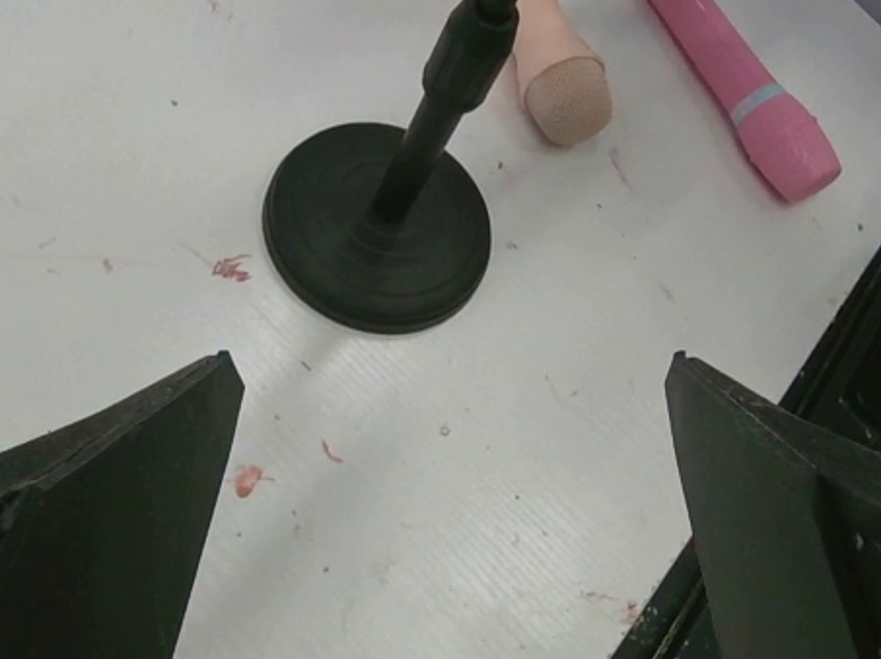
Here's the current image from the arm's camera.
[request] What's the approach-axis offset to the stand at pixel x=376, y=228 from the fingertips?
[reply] 16.3 centimeters
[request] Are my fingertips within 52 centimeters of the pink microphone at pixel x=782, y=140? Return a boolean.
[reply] true
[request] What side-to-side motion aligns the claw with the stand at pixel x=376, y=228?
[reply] left: 4.3 centimeters
